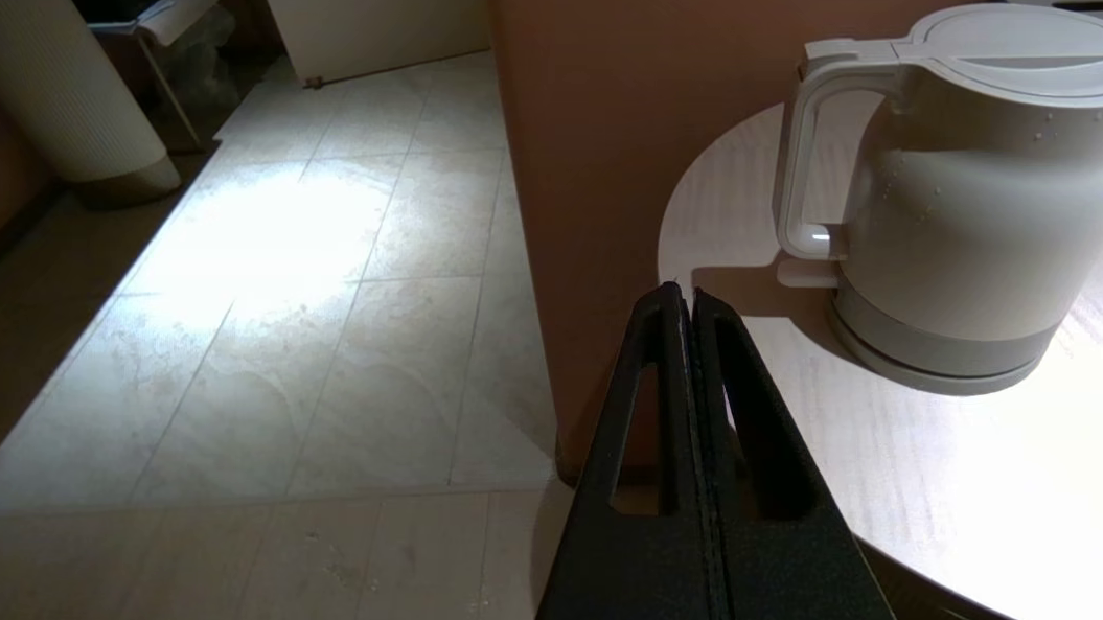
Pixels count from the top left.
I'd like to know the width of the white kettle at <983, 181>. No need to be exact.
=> 18 centimeters
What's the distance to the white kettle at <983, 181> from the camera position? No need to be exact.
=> 33 centimeters
